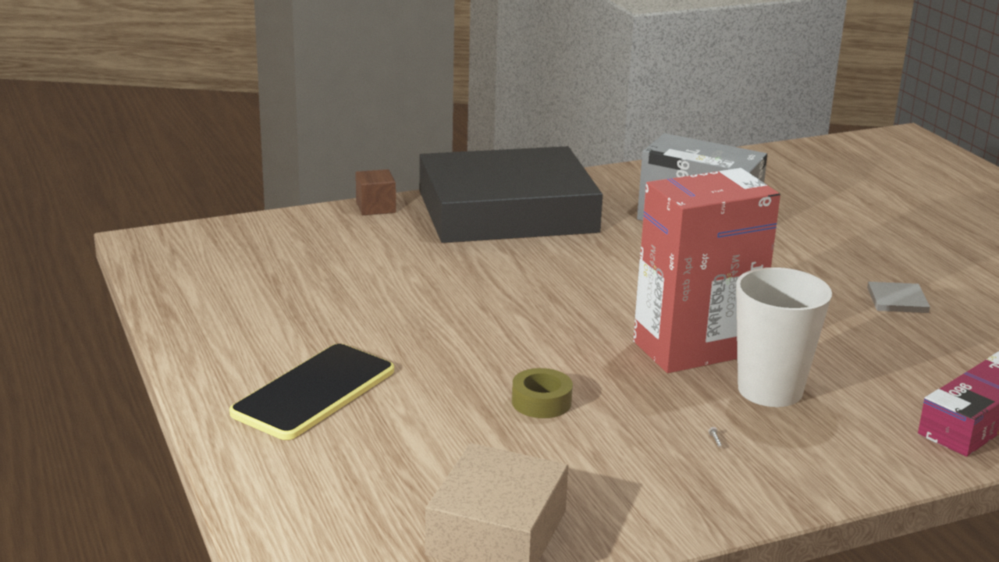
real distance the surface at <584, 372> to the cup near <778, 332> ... 0.18 m.
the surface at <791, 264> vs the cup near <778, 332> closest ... The cup near <778, 332>.
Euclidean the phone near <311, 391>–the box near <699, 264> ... 0.34 m.
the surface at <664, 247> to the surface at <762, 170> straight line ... 0.34 m.
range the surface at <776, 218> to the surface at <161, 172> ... 2.75 m.
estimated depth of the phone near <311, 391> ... 1.17 m.
